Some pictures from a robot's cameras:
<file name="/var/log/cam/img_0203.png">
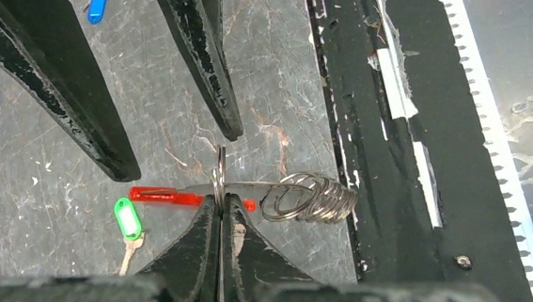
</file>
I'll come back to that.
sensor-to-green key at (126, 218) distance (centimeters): 41.1
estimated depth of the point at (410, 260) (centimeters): 33.4
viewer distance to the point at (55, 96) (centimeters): 9.6
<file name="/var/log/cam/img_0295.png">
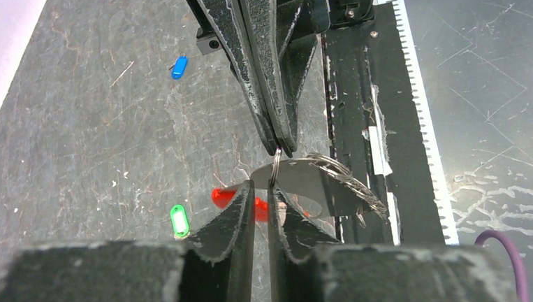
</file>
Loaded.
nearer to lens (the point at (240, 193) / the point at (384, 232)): point at (240, 193)
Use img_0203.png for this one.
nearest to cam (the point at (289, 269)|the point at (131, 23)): point at (289, 269)
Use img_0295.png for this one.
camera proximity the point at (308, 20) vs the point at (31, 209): point at (308, 20)
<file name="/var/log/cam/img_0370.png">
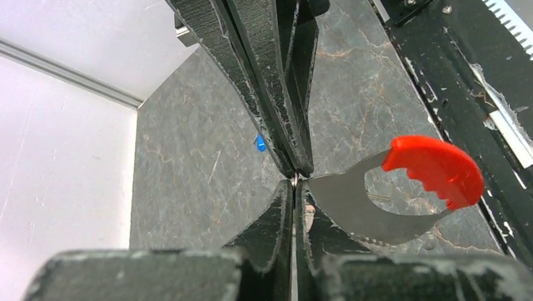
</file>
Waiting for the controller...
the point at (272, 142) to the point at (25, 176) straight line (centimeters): 81.3
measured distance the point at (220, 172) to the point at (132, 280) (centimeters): 62.4
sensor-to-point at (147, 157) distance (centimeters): 88.9
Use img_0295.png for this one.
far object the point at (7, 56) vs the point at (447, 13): point at (7, 56)
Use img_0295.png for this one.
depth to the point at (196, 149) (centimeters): 47.4
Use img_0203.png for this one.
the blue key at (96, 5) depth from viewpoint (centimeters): 50.0
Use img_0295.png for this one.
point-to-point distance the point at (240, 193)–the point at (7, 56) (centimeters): 86.8
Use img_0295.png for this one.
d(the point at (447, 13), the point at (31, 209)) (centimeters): 75.0
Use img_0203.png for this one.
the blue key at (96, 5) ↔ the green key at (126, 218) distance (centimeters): 28.1
